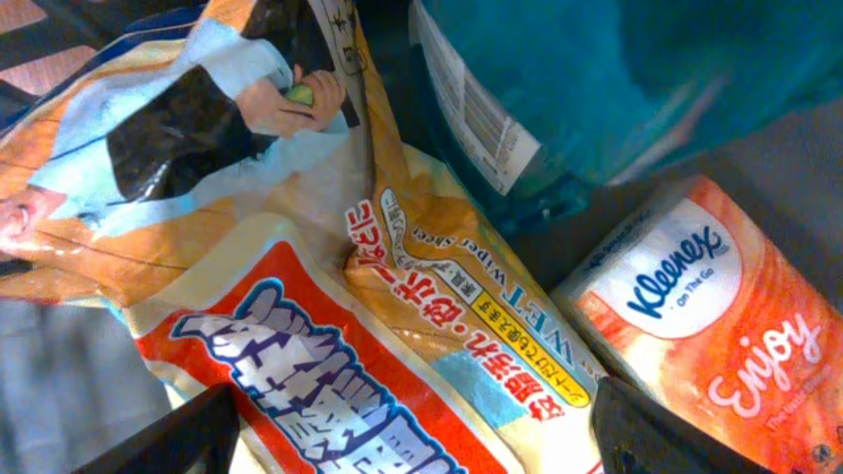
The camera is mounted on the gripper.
State the gripper-frame displacement from the fingertips to the yellow wet-wipe pack near 460,356. Answer in meters.
=> right: 0.009 m, up: 0.006 m and forward: 0.004 m
State the gripper-frame displacement from the fingertips to the orange printed bag near 173,132. Answer in meters.
=> left: 0.038 m, up: 0.058 m and back: 0.004 m
State the gripper-frame displacement from the fingertips to the orange Kleenex pack near 713,316. Answer in meters.
=> right: 0.071 m, up: 0.010 m and forward: 0.013 m
